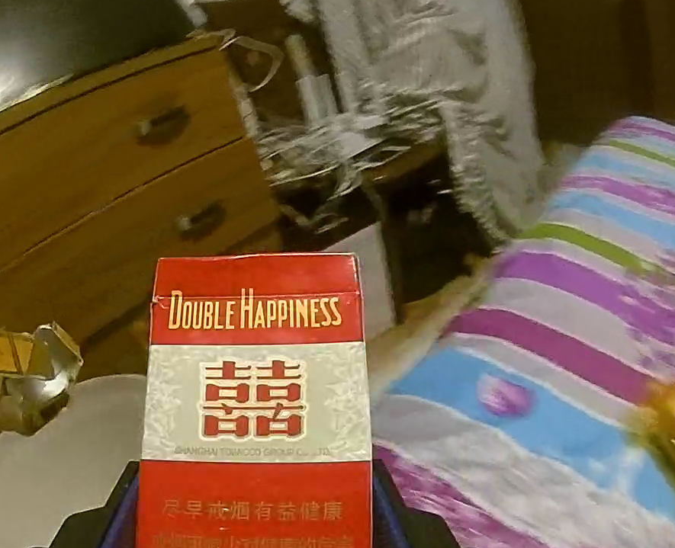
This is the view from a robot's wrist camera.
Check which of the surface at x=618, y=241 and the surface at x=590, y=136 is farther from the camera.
the surface at x=590, y=136
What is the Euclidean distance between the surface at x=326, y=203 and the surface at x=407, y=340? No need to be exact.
about 0.4 m
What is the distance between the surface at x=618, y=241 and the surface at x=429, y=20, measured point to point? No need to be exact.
about 1.0 m
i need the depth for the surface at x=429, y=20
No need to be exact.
about 1.2 m
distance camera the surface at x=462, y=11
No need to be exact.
about 1.4 m
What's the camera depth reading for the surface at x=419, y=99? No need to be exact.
about 1.3 m
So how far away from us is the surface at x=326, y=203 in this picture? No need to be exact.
about 1.1 m
